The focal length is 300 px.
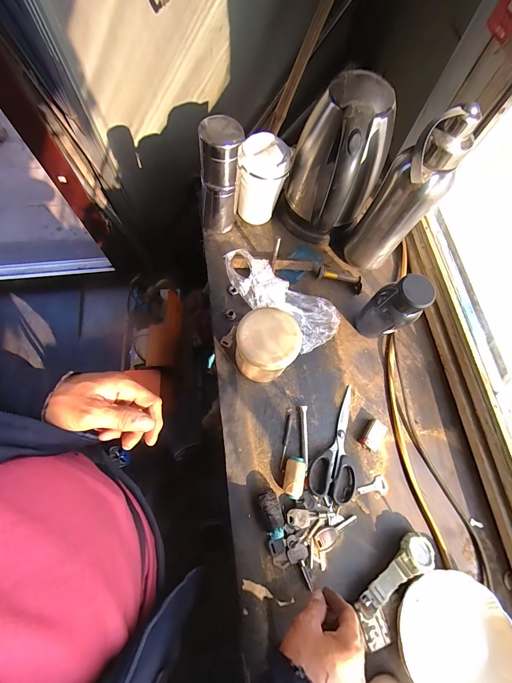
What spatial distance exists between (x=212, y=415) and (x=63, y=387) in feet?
2.62

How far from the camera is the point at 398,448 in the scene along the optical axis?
1.592 ft

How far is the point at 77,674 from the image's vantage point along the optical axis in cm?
19.9

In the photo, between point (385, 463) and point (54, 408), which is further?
point (385, 463)

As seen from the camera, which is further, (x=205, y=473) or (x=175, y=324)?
(x=205, y=473)

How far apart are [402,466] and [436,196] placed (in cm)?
39.4

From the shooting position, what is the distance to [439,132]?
0.33 m

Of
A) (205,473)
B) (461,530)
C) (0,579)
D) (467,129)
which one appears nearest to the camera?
(0,579)

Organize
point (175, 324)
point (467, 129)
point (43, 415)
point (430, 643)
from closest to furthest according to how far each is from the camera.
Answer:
point (43, 415) → point (467, 129) → point (430, 643) → point (175, 324)

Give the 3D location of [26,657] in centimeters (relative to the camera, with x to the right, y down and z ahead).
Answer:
(-12.9, 17.7, 17.6)

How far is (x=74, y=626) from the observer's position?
8.10 inches

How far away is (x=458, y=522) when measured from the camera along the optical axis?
45.5cm

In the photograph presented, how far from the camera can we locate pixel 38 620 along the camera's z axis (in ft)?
0.62

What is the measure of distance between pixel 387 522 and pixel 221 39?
1.03 metres

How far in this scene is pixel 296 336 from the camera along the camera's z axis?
39.6 centimetres

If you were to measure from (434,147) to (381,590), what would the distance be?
1.827 ft

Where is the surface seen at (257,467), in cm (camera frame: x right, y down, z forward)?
(0.2, 18.3, 44.8)

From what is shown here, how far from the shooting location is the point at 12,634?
0.17 meters

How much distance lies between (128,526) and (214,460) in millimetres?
832

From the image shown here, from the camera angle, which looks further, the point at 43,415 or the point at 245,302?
the point at 245,302

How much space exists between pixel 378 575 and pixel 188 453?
2.633ft

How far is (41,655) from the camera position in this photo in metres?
0.18

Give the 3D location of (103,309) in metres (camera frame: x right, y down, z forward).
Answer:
(-0.642, -0.137, 1.260)
